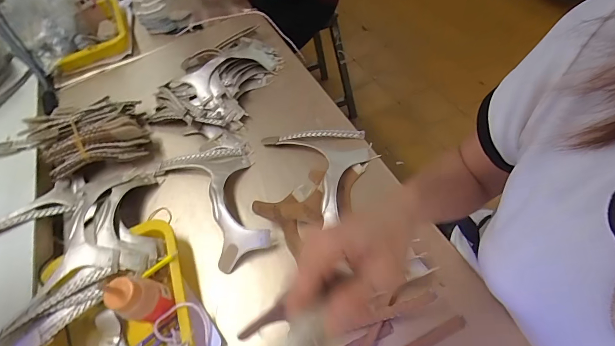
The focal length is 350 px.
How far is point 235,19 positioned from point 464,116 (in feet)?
3.440

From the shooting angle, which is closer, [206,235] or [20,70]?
[206,235]

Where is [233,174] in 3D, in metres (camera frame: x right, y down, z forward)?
(-0.128, 0.002, 0.592)

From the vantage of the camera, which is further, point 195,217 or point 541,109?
point 195,217

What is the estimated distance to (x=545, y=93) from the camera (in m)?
0.230

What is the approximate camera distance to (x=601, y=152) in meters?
0.208

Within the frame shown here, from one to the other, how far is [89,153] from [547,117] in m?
0.665

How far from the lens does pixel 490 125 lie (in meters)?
0.314

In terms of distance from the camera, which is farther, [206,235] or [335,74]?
[335,74]

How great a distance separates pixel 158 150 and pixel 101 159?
9.7 cm

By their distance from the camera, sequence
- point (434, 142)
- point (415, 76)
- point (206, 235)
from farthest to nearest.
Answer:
point (415, 76)
point (434, 142)
point (206, 235)

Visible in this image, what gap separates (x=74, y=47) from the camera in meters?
0.826

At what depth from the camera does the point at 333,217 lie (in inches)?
19.63

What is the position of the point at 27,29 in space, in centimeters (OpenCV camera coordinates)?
(-63.0, -32.3, 77.8)

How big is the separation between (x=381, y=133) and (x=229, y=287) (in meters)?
1.299

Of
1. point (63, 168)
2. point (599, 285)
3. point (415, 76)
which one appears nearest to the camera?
point (599, 285)

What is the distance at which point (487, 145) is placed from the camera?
321 millimetres

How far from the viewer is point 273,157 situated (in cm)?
60.8

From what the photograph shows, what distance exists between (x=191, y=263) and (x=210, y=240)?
43 millimetres

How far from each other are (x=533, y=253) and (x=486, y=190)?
0.121 m

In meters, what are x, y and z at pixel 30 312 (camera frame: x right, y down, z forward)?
(-0.358, 0.180, 0.446)

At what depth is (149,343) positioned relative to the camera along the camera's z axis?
1.473 feet

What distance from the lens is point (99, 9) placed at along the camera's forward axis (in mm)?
936
